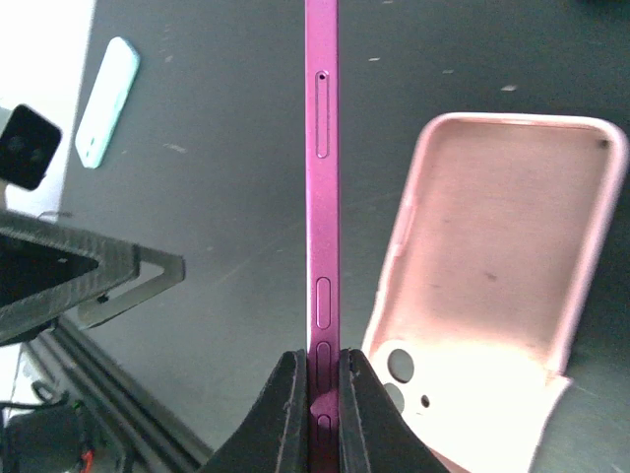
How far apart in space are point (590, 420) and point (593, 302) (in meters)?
0.041

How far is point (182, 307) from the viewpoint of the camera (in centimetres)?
31.5

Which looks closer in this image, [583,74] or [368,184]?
[583,74]

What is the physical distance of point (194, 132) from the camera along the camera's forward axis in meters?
0.333

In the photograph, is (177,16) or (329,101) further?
(177,16)

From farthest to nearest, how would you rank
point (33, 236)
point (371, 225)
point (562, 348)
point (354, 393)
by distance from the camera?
1. point (371, 225)
2. point (33, 236)
3. point (562, 348)
4. point (354, 393)

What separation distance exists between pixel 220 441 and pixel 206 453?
2.1 centimetres

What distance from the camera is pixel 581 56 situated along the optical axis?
0.149m

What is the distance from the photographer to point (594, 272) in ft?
0.455

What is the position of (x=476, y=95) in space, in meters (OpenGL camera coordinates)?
(0.075, 0.065, -0.174)

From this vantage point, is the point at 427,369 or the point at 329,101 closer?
the point at 329,101

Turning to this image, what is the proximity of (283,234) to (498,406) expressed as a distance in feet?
0.492

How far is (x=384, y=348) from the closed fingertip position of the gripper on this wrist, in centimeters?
10.1

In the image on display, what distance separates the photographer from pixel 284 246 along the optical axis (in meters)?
0.245

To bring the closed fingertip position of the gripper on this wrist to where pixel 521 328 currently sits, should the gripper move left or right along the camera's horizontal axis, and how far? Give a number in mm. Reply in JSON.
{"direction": "right", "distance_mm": 81}

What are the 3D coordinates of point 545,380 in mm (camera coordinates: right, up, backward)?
(89, -54, -144)

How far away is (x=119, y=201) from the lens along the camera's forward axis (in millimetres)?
423

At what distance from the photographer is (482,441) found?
0.155m

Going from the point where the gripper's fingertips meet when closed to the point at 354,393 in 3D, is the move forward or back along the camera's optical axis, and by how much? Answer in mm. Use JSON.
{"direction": "back", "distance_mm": 27}

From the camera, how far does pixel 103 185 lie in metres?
0.459

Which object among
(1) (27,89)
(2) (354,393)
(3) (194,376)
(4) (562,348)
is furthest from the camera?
(1) (27,89)

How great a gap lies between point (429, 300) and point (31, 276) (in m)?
0.185

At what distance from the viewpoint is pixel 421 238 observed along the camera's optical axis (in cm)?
18.3

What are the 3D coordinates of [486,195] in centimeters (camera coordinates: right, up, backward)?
(7.6, 1.8, -16.6)

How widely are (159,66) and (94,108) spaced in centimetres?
14.0

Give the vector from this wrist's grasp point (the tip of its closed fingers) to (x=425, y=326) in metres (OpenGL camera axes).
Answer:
(0.050, -0.008, -0.082)

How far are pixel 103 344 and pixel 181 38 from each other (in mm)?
324
